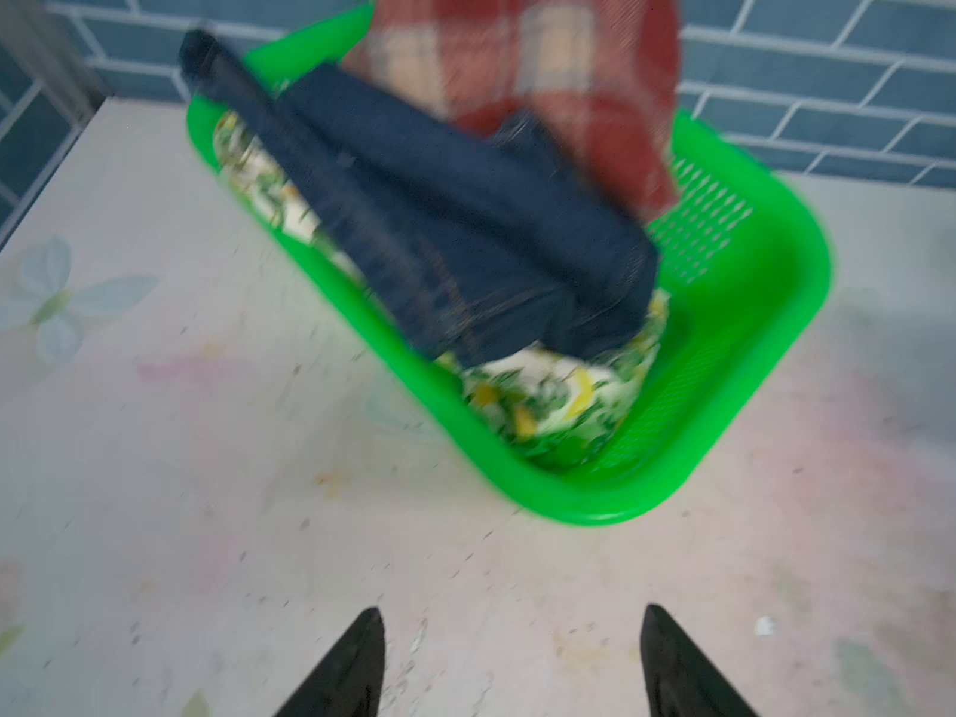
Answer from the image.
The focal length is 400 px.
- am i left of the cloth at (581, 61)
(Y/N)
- Y.
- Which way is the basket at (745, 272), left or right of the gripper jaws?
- Right.
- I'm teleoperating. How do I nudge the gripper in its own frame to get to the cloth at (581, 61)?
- Right: 4.3 centimetres, up: 13.9 centimetres and forward: 20.6 centimetres.
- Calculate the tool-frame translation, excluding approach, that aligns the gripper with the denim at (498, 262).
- Left: 0.3 centimetres and up: 5.1 centimetres.
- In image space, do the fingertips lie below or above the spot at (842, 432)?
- Below.
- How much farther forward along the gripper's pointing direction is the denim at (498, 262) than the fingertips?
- 14.2 centimetres.
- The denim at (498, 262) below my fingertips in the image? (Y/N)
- N.
